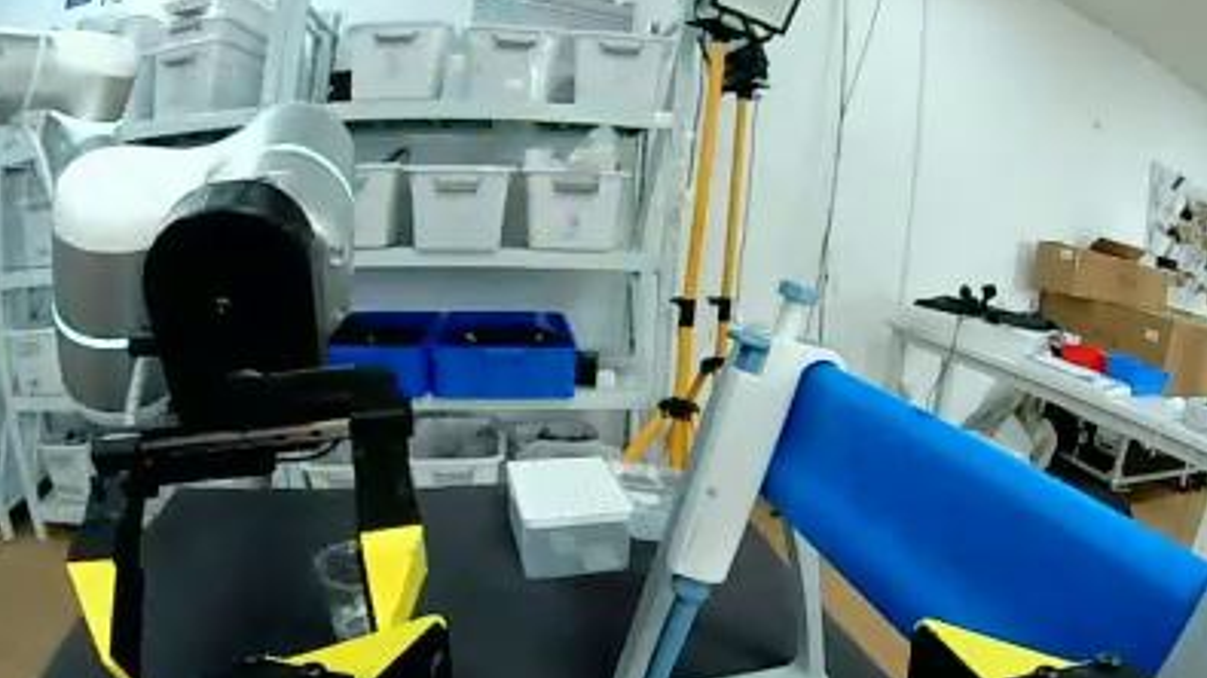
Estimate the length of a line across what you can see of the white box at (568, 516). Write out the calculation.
Actual span ≈ 10.8 cm
Edges: (511, 521), (629, 511)
Span in the image = √((629 − 511)² + (521 − 511)²) = 118 px
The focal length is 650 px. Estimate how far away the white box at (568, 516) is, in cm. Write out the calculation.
Depth = focal length × actual span ÷ span in the image = 650 × 10.8 ÷ 118 = 59.5 cm
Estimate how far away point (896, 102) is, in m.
2.517
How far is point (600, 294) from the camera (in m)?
2.359
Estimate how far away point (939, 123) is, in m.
2.611
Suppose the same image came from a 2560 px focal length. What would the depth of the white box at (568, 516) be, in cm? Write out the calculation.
Depth = focal length × actual span ÷ span in the image = 2560 × 10.8 ÷ 118 = 234.3 cm
